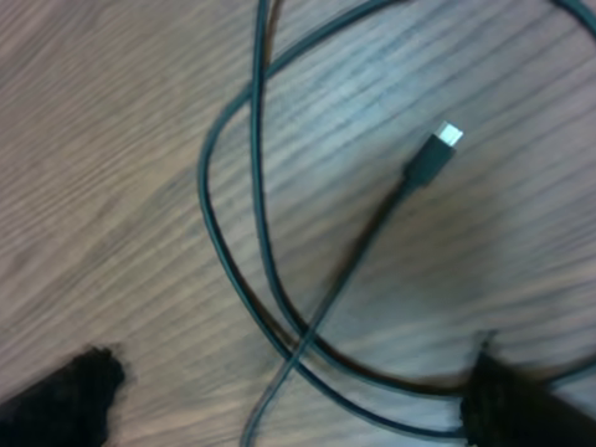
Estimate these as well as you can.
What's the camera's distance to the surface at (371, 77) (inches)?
Around 6.9 in.
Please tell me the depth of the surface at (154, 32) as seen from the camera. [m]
Around 0.195 m.
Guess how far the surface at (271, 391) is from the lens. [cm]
Around 21.1 cm.
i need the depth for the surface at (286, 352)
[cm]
Around 20.3 cm.
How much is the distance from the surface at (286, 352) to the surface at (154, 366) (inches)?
Around 3.1 in.
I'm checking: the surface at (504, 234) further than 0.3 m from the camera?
No.
